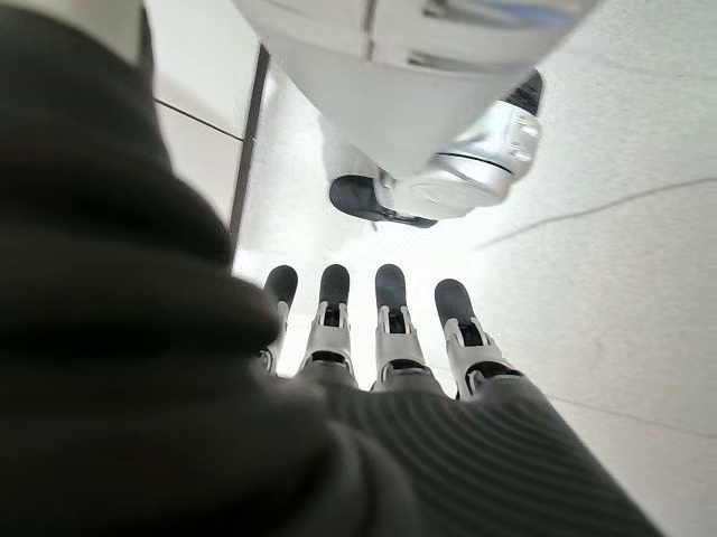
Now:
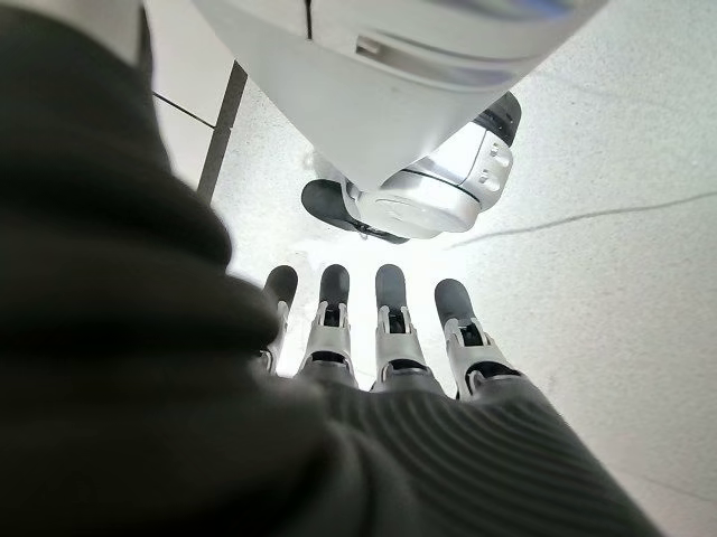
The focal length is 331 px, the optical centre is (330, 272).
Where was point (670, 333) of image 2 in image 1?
out of view
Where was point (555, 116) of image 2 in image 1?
[581, 98]
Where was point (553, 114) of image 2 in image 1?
[580, 96]
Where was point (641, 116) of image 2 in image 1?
[672, 91]
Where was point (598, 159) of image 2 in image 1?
[630, 138]
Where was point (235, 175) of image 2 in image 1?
[263, 181]
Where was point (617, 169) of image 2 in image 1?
[651, 147]
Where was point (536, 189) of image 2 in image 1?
[566, 173]
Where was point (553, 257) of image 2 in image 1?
[589, 241]
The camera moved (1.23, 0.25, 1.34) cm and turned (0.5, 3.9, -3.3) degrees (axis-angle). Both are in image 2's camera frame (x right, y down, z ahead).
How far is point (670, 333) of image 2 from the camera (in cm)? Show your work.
Same point in image 1: out of view, so can't triangulate
Depth by eye ~ 54.8 cm
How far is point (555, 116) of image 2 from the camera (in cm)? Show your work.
Same point in image 1: (581, 98)
Lens distortion: small
Corrected for the turn = (581, 98) rotated by (-0.5, -3.9, 3.3) degrees = (555, 123)
Parallax in y = 123 - 116 = 7 px, too small to triangulate
Depth by eye ~ 50.0 cm
